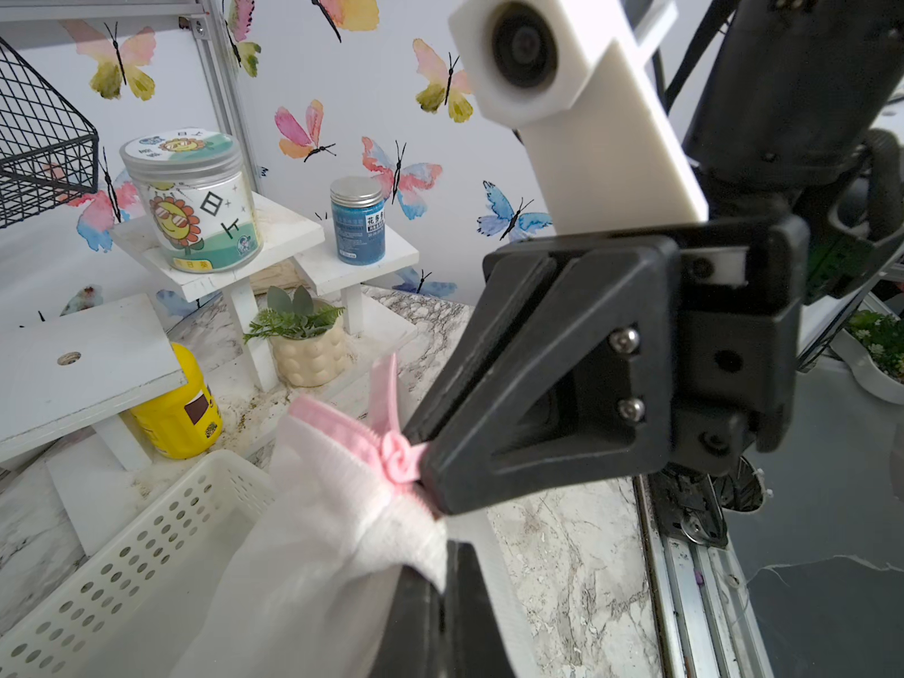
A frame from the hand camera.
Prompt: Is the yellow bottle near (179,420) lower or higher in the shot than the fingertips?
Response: higher

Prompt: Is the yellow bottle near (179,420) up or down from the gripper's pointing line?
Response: down

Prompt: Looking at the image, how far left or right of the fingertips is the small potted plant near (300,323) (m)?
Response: 0.169 to the left

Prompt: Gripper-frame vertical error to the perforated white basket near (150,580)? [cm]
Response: 24.6 down

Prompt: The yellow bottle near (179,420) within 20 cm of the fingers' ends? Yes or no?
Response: no

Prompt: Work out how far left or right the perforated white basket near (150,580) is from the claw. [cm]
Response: 26.0 to the left

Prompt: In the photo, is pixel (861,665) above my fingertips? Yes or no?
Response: no

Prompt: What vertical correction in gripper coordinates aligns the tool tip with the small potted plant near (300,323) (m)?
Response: 0.104 down

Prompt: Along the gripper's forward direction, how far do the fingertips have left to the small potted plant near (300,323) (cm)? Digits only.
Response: 37.6

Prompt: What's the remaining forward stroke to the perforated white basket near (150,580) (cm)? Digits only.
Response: 15.6

